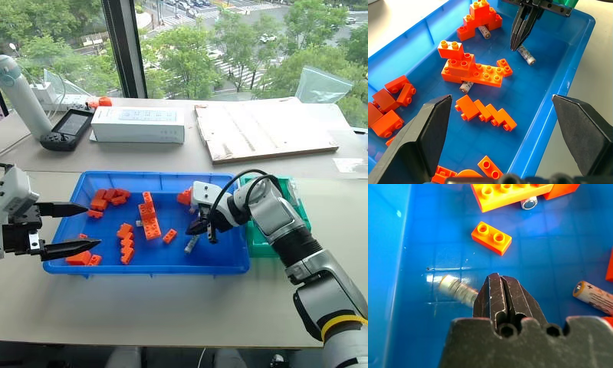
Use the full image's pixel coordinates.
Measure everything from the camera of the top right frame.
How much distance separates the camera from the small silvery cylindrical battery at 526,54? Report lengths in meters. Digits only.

0.242

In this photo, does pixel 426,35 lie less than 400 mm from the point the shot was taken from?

yes

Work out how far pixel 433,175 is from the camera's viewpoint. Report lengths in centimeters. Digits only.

7.1

